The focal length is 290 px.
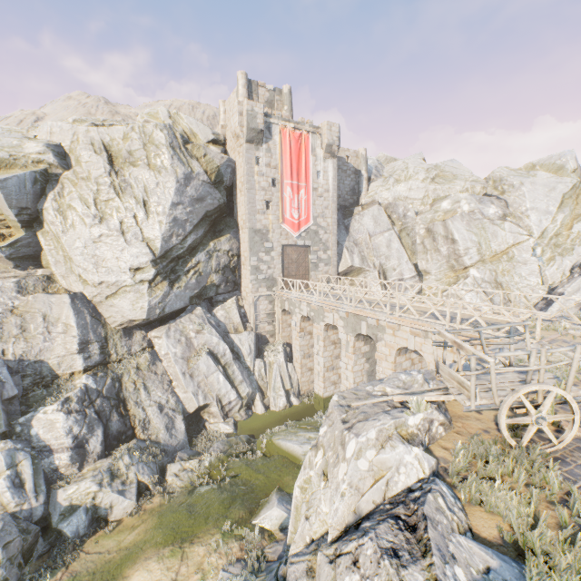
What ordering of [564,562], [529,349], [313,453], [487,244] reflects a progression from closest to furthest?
[564,562] < [313,453] < [529,349] < [487,244]

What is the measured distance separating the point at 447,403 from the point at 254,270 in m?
19.2

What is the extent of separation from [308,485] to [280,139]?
24.6m

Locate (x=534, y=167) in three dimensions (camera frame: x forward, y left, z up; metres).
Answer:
(29.45, -24.71, 12.47)

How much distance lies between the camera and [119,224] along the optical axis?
1917 centimetres

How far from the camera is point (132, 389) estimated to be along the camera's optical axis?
18.0 m

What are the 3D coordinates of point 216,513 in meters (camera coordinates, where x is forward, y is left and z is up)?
(11.78, 3.00, -9.04)

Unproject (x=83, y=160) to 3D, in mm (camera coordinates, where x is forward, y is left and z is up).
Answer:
(19875, 14192, 8913)

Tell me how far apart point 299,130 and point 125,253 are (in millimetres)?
17113

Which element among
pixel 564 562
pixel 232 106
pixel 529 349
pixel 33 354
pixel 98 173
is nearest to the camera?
pixel 564 562

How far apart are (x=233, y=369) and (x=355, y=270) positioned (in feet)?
50.3

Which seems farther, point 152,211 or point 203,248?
point 203,248

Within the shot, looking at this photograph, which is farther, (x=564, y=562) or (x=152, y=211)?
(x=152, y=211)

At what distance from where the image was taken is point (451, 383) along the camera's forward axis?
5.73 metres

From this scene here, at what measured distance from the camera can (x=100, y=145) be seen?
2030 cm

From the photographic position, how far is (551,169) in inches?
1112

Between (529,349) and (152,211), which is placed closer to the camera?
(529,349)

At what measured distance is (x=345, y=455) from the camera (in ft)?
14.5

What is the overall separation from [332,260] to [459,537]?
1002 inches

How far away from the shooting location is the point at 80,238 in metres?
18.8

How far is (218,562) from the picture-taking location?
9914mm

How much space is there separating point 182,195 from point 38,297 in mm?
11026

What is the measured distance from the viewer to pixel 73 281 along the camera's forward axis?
19.3 meters
